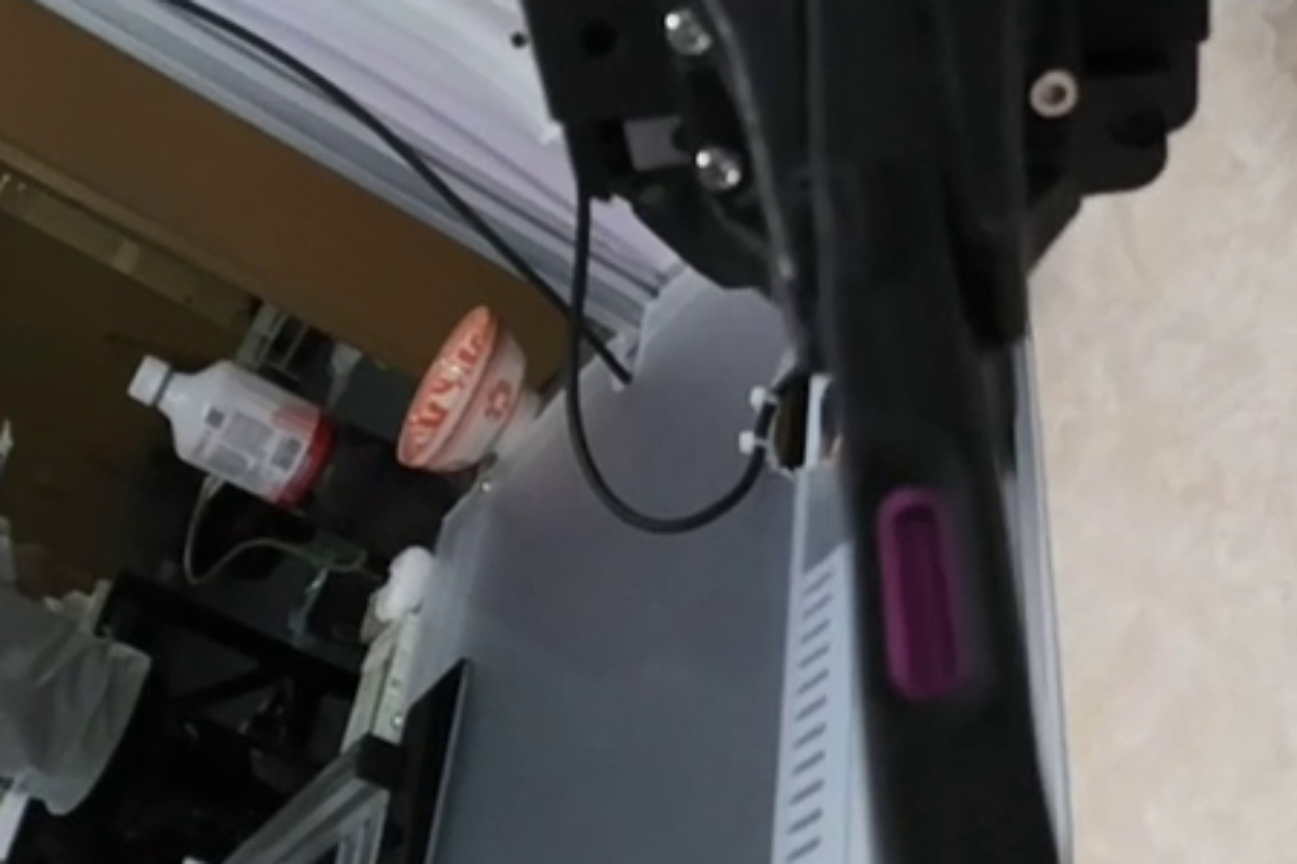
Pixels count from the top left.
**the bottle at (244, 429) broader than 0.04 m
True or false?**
true

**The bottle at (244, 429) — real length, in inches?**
Roughly 9.1 in at its longest.

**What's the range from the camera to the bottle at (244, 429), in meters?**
I'd say 0.944 m.

